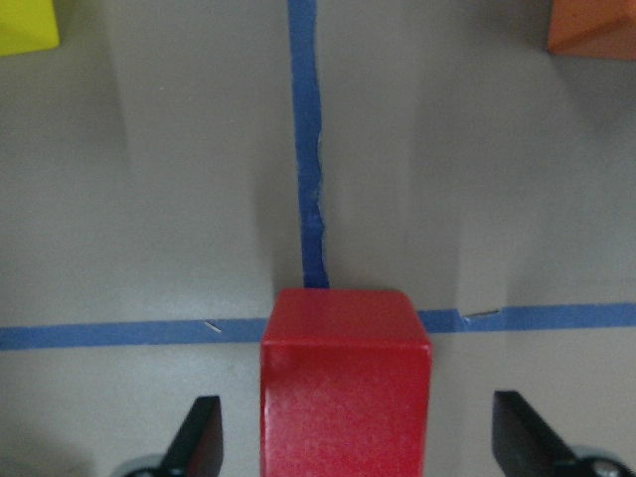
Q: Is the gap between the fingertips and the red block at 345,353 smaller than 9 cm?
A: Yep
